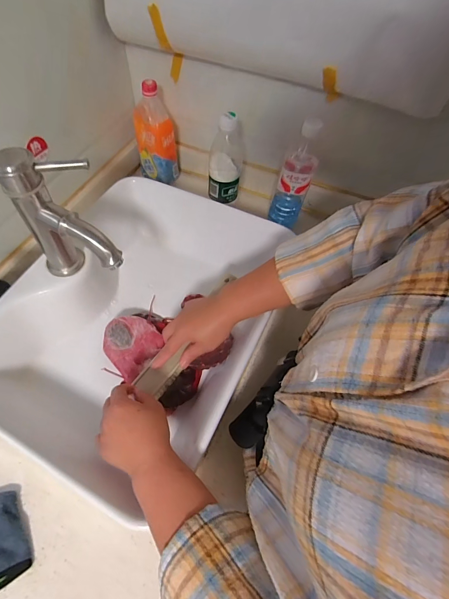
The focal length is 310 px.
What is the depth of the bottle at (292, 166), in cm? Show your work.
Edge pixels: (316, 118), (278, 224)
True size ~ 21.7 cm
Apparent size = sqrt((316 - 278)**2 + (224 - 118)**2) = 113 px
Depth = focal length * true size / apparent size = 310 * 21.7 / 113 = 59.5 cm
